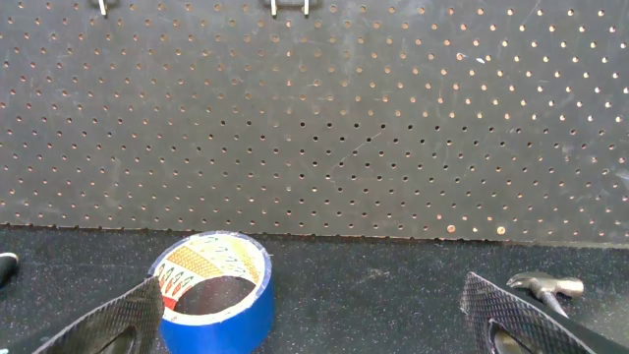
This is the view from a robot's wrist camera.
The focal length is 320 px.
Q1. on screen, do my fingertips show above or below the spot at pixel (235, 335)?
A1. The fingertips appear above the spot at pixel (235, 335) in the 2D image.

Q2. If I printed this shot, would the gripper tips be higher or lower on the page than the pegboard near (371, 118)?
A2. The gripper tips are lower in the shot.

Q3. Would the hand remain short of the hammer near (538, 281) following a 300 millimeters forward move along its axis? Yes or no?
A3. No.

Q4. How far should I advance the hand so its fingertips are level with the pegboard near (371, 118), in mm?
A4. Depth-wise, along the approach, the pegboard near (371, 118) lies in front of the fingers by 218 millimeters.

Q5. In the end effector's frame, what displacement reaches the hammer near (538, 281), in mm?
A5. The fingertips will meet the hammer near (538, 281) after a gripper-frame move of 184 millimeters right, 125 millimeters down and 123 millimeters forward.

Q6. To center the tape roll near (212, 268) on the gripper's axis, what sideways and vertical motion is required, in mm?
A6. The alignment correction needed for the tape roll near (212, 268) in gripper coordinates is 91 millimeters left and 128 millimeters down.

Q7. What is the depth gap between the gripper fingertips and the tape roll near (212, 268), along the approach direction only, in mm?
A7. The gripper's remaining advance to be level with the tape roll near (212, 268) is 136 millimeters.

